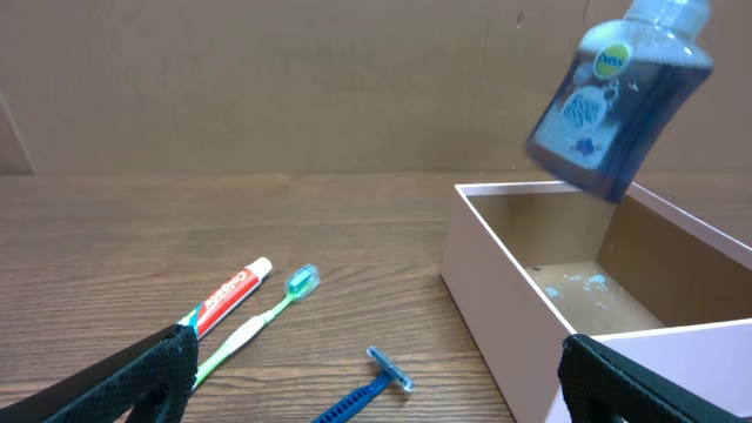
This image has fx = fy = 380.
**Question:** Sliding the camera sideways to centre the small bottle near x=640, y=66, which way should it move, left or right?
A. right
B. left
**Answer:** A

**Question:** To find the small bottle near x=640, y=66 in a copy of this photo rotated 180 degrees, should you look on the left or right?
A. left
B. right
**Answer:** A

